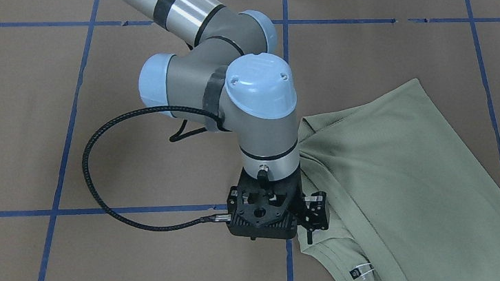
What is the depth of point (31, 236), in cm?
79.4
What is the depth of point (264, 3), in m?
1.016
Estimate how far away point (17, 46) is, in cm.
94.6
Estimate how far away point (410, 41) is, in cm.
99.8
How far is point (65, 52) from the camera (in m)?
0.945
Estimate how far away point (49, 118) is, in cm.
88.3
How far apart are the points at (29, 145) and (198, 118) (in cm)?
47.5
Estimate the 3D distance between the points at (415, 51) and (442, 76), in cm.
7.5
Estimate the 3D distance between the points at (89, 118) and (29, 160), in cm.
12.2
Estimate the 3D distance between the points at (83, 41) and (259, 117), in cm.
62.5
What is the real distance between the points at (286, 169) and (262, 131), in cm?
7.7
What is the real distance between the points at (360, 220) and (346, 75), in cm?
30.1
